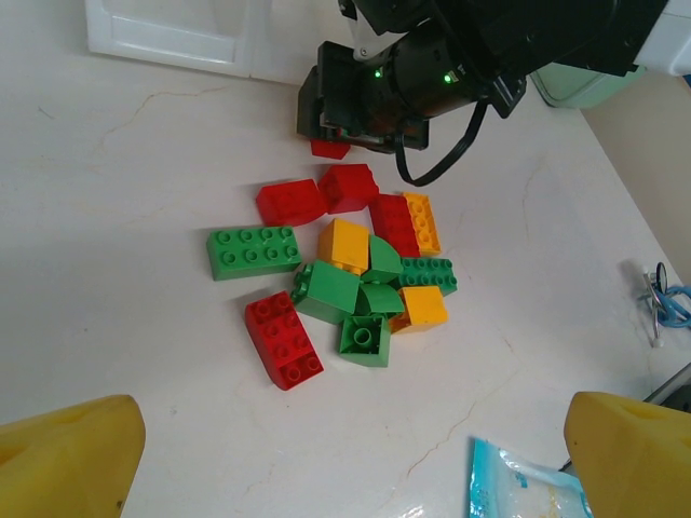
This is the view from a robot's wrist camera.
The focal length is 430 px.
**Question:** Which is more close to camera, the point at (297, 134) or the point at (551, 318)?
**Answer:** point at (297, 134)

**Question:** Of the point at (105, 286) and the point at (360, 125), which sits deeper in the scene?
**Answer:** point at (360, 125)

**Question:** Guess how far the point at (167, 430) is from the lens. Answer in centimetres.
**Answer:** 25.3

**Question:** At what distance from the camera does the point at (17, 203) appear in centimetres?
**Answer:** 26.3

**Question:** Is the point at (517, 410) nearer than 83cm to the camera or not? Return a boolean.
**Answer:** True

